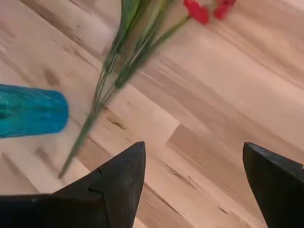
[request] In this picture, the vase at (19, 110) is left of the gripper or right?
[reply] Confirmed: left.
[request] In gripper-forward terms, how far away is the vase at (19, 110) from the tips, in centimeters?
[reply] About 12.3 centimeters.
